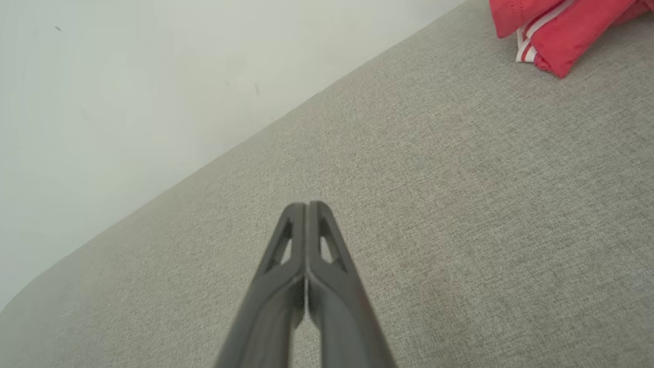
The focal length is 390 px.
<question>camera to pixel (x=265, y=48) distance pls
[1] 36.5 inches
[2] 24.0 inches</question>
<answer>[2] 24.0 inches</answer>
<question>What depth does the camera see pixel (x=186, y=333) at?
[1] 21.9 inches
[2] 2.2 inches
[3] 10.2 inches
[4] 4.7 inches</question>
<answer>[3] 10.2 inches</answer>
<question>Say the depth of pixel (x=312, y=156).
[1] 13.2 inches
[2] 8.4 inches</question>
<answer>[1] 13.2 inches</answer>
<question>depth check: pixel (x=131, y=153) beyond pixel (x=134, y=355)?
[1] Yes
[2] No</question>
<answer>[1] Yes</answer>
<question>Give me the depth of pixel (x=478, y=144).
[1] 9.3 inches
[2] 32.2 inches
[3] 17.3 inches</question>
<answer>[1] 9.3 inches</answer>
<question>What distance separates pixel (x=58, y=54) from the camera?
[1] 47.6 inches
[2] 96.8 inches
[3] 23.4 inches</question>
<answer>[3] 23.4 inches</answer>
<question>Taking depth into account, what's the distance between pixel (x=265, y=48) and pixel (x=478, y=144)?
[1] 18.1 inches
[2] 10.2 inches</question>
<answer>[1] 18.1 inches</answer>
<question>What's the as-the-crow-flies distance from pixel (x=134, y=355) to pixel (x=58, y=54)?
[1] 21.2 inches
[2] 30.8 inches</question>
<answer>[1] 21.2 inches</answer>
